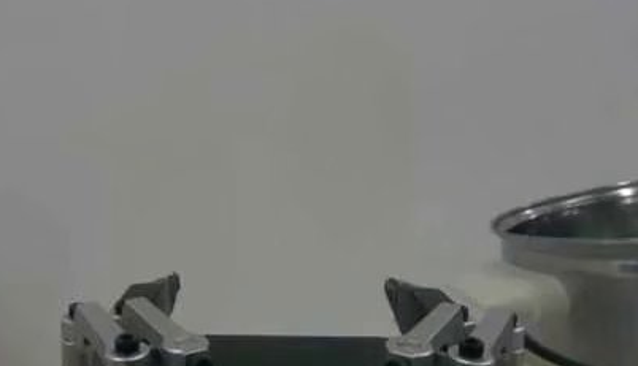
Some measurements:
Estimate the real-world distance between point (94, 200) and point (253, 32). Tell me briefly. Looks like 28.4 centimetres.
In this picture, how far from the camera is point (29, 216)? Answer in a sentence. That's 61.7 centimetres.
Depth estimate for point (554, 175), please. Tell me briefly. About 68.9 centimetres from the camera.
Point (146, 224) from point (188, 95), distance? Tell me briefly. Roughly 16.6 centimetres in a straight line.
Point (319, 140) — depth? Answer in a sentence. That's 64.2 centimetres.
Camera distance of point (188, 95)? Answer in a sentence. The camera is 62.1 centimetres from point (188, 95).
What distance separates point (319, 140) from point (554, 175)? Answer in a sentence. My estimate is 29.9 centimetres.
Estimate depth: point (94, 200). Tell me briefly. 62.3 centimetres, roughly.
